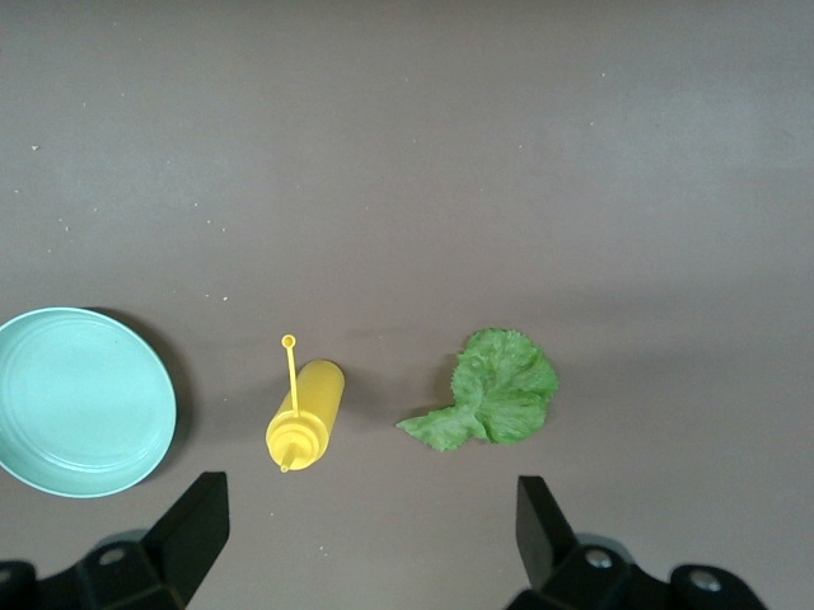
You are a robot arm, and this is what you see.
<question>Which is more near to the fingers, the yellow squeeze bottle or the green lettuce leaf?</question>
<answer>the yellow squeeze bottle</answer>
